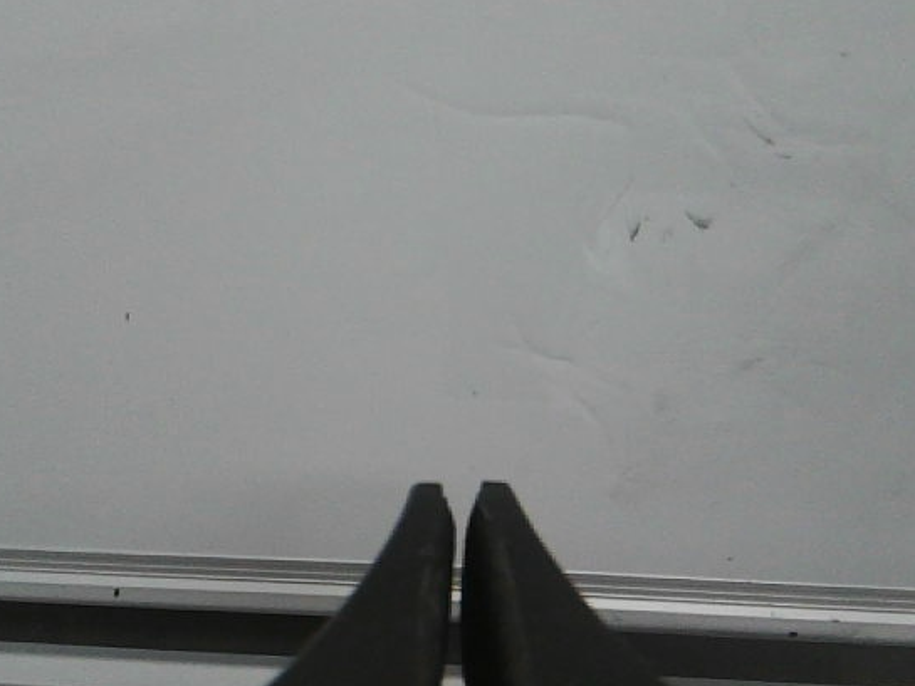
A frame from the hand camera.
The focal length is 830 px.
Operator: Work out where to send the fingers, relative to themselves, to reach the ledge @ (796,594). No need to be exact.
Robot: 105 millimetres to the right, 102 millimetres down and 112 millimetres forward.
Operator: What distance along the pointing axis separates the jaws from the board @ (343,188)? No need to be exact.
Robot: 130 millimetres.
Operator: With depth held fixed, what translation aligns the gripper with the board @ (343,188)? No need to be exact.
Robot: 31 millimetres to the left and 22 millimetres up.
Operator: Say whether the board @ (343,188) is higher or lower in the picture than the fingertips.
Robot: Higher.
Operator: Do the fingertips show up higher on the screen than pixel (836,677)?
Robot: Yes.
